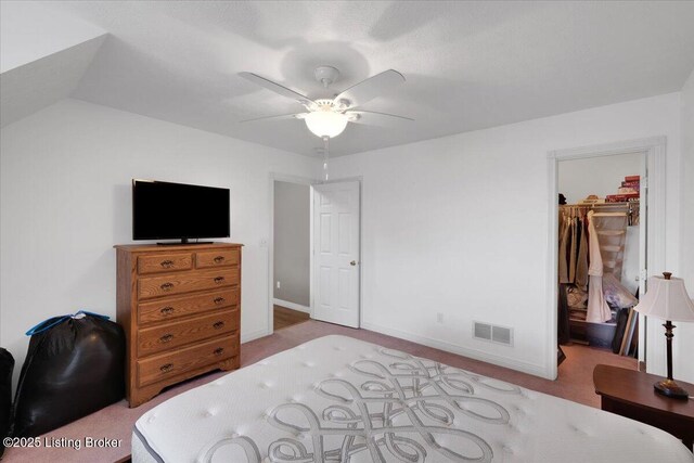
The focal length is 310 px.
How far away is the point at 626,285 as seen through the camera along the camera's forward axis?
3.85 m

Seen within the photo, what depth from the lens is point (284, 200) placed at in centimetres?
561

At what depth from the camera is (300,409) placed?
138cm

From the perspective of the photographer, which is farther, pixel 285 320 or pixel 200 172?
pixel 285 320

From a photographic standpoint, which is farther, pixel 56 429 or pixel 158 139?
pixel 158 139

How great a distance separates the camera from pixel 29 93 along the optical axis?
185 cm

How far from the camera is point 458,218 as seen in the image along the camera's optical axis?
3.44 meters

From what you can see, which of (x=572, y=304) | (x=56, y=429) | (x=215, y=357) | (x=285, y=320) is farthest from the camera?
(x=285, y=320)

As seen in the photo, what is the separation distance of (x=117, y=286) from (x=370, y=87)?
2.65m

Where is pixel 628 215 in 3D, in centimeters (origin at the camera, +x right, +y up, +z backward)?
(341, 20, -376)

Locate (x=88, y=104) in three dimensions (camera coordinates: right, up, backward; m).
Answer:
(-2.16, 1.06, -2.59)

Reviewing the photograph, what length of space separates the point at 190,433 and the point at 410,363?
118 cm

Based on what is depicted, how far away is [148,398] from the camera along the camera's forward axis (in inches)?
96.4

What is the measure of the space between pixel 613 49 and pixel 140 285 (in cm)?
354

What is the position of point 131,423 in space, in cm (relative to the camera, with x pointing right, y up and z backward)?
(-152, -136, -219)

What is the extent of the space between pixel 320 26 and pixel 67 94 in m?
2.13

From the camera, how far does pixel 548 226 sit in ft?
9.42

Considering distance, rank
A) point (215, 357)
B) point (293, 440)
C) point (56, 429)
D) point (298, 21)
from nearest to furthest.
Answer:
1. point (293, 440)
2. point (298, 21)
3. point (56, 429)
4. point (215, 357)

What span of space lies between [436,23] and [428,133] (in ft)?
6.21

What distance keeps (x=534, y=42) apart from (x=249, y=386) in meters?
2.42

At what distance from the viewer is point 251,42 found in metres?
1.75

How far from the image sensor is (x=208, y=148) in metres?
3.41

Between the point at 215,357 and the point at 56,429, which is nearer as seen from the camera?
the point at 56,429
